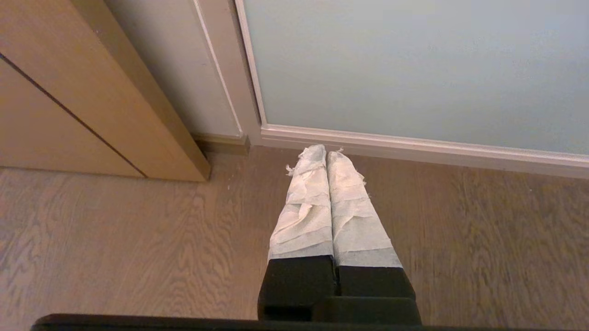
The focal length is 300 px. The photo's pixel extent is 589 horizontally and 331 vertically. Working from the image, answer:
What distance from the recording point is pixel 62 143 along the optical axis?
0.658m

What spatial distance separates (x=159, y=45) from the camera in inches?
20.22

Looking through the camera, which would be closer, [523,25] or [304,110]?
[523,25]

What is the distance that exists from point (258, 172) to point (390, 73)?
1.357 ft

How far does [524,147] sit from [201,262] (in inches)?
31.88

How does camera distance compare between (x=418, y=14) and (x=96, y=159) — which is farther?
(x=96, y=159)

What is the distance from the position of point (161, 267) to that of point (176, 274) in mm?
43

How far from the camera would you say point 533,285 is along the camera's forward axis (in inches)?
24.67

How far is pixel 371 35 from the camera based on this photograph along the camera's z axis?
48.4 centimetres

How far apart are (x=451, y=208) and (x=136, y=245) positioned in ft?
2.484

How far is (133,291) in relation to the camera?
2.197ft

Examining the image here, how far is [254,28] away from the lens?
497 mm

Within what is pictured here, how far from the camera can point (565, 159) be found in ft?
2.309

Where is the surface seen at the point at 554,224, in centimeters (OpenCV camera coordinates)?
(59.5, 12.7, 68.5)

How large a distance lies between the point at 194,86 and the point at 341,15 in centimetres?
32.1

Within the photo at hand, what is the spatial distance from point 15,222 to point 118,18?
64.3 cm

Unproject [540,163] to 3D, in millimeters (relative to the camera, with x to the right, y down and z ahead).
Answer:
(587, -13, 713)

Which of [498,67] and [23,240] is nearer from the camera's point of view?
[498,67]

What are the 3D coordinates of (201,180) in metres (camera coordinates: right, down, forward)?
(-0.245, 0.030, 0.779)

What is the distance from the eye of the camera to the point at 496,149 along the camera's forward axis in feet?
2.351

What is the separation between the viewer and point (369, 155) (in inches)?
30.61
